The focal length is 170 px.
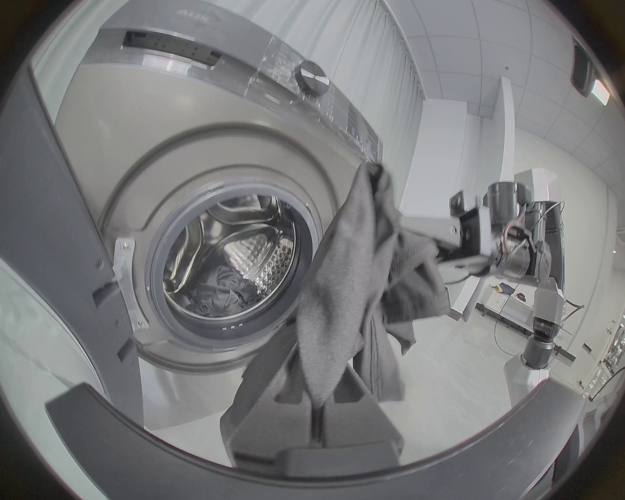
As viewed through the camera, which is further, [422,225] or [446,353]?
[446,353]

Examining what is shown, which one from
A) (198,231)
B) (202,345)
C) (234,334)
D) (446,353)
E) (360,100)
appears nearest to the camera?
(202,345)

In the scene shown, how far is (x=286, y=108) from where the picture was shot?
192 millimetres

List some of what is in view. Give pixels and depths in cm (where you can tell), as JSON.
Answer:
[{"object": "cloth", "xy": [344, 292]}, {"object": "drum", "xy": [228, 261], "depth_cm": 54.9}]

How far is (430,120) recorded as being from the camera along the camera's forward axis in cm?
184.1

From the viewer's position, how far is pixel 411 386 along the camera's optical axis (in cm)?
58.5

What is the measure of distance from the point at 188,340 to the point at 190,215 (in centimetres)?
21.2

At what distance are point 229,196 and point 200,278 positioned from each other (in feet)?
1.295

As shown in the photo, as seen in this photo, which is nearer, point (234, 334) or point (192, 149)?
point (192, 149)

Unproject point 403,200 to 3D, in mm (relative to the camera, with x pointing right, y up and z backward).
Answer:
(1349, 734, -2258)

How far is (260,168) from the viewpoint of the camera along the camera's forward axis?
22.2 cm

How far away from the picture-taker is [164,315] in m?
0.185

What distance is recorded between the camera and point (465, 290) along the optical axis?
1279 mm

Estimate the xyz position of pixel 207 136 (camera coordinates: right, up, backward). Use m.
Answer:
(-0.121, 0.131, -0.154)

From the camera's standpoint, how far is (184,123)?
0.126 m

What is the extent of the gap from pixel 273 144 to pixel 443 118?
3.115 m

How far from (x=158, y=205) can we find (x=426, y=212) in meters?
2.684

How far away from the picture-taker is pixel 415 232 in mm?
155
